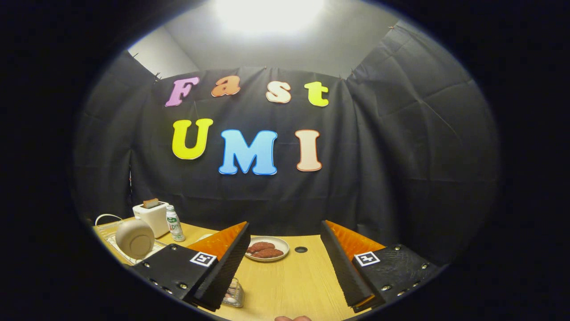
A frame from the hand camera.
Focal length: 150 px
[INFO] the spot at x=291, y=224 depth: 33.3 in
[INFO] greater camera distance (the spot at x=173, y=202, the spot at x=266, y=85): the spot at x=266, y=85
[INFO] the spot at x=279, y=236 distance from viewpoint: 32.6 in
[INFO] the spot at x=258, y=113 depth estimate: 33.6 in
